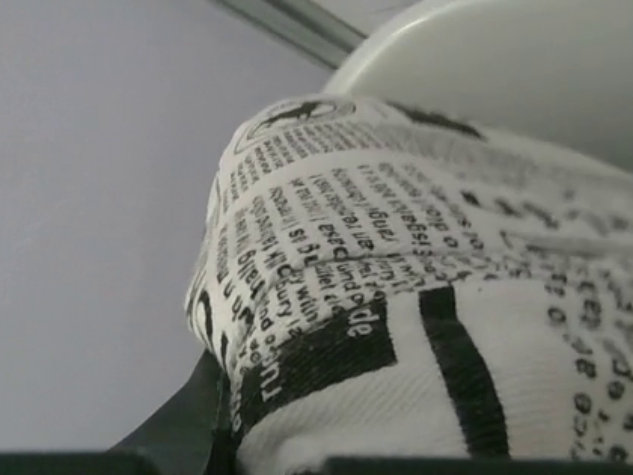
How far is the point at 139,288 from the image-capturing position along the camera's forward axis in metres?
0.424

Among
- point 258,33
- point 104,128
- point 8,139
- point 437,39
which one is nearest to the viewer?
point 437,39

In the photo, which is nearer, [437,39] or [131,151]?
[437,39]

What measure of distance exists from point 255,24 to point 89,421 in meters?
0.324

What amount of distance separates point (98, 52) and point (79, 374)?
0.223 m

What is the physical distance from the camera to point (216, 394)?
9.8cm

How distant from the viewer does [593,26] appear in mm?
254

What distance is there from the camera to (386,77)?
0.979ft

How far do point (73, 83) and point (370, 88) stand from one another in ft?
0.658

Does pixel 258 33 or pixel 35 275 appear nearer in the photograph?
pixel 35 275

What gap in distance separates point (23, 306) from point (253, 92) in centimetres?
23.5

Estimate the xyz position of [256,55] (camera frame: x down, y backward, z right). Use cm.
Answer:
(-14.2, -46.5, -4.7)

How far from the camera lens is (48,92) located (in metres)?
0.366

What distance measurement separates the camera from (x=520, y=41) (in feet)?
0.902

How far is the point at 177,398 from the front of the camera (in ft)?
0.312

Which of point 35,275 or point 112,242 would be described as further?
point 112,242

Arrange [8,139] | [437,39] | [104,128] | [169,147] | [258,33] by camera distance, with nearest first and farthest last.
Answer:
[437,39] → [8,139] → [104,128] → [169,147] → [258,33]

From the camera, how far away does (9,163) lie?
35.6cm

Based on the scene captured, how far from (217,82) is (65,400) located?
0.258m

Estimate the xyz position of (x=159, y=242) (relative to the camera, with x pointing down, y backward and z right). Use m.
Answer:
(0.003, -0.429, -0.117)

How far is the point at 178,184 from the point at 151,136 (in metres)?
0.041

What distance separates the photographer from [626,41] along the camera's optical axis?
0.254m

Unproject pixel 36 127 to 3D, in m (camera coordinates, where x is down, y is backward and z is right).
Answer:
(-0.070, -0.364, -0.178)
